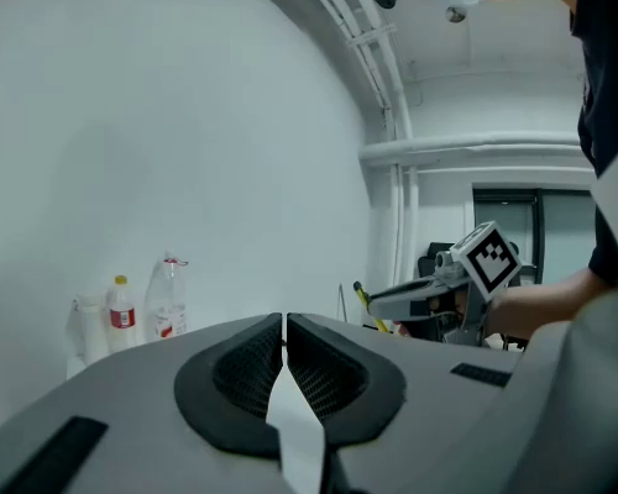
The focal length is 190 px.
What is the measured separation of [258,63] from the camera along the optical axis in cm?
63.9

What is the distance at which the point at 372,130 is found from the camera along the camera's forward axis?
2.077 m

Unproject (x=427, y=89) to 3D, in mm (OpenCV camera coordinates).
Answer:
(1535, -1855, 1637)

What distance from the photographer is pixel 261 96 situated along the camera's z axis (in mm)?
693

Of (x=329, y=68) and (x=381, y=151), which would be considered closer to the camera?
(x=329, y=68)

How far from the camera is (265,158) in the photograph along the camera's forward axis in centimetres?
76.7

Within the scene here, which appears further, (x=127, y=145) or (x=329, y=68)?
(x=329, y=68)

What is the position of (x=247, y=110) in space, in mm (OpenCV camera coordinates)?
(-255, -592, 646)

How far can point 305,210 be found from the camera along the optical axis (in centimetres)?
108.1

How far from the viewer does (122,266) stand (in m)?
0.359

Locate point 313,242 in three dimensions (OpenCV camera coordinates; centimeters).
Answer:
(2.8, -2.7, 118.3)

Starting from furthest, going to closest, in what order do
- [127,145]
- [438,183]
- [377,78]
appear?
[438,183] > [377,78] > [127,145]

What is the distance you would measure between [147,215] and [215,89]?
1.775 feet

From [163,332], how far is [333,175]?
1.360 metres

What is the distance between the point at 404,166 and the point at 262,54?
1833 mm

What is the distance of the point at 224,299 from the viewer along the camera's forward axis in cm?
67.2

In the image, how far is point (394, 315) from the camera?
242mm

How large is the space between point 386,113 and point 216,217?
2337mm

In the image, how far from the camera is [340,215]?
149.6 centimetres

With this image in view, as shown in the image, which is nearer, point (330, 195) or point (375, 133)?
point (330, 195)

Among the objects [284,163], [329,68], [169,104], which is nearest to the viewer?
[169,104]

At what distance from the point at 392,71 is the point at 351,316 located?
101.21 inches

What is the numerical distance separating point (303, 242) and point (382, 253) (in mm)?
1436
